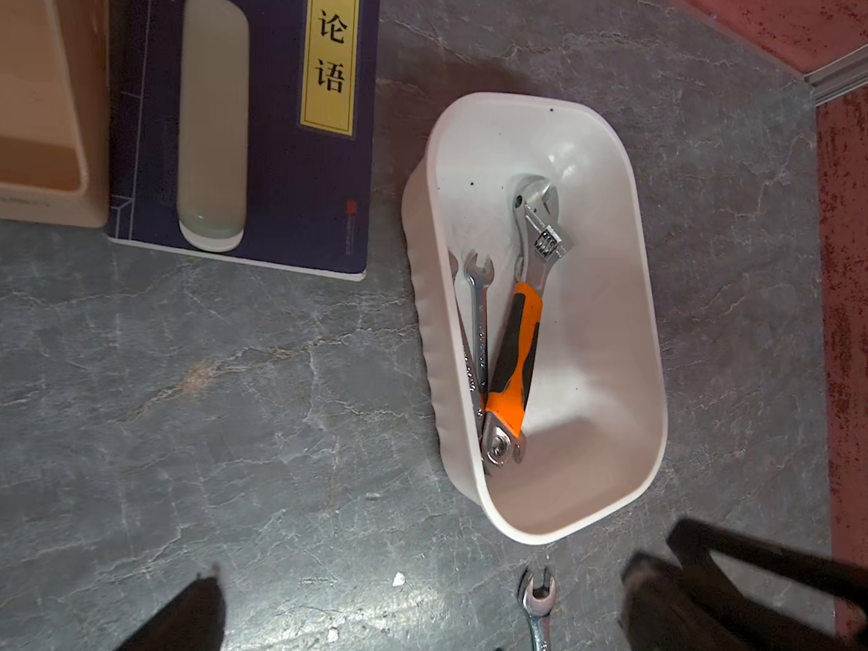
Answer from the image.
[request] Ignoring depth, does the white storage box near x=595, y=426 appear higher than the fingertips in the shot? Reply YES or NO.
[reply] YES.
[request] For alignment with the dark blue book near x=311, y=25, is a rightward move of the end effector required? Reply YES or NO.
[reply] NO.
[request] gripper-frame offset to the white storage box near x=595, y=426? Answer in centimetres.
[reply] It's 13.7 centimetres to the right, 11.3 centimetres down and 21.8 centimetres forward in the gripper's frame.
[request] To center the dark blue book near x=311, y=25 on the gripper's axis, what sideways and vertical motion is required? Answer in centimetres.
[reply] Aligning the claw with the dark blue book near x=311, y=25 in the gripper frame takes 6.7 centimetres to the left and 14.0 centimetres up.
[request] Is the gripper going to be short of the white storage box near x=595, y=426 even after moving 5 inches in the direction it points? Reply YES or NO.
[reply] YES.
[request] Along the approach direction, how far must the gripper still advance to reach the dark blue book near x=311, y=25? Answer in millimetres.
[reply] 245 millimetres forward.
